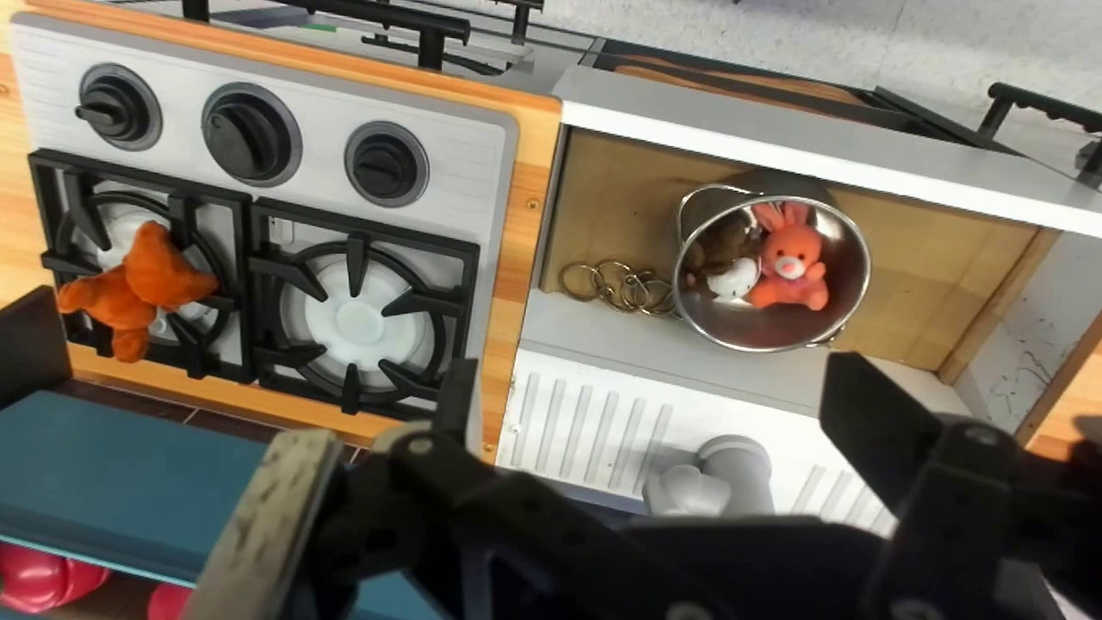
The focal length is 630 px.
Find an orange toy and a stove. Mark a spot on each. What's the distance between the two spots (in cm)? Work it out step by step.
Orange toy: pixel (164, 273), depth ≈ 35.6 cm
Stove: pixel (469, 164), depth ≈ 34.6 cm
Gap in the image plane ≈ 18.3 cm
Depth gap = 35.6 − 34.6 = 1.0 cm
Distance = √(gap in the image plane² + depth gap²) = √(18.3² + 1.0²) = 18.3 cm
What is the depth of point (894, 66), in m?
0.822
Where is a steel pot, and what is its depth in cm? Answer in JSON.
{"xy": [848, 266], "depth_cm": 40.6}
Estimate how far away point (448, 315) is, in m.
0.374
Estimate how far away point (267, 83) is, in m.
0.339
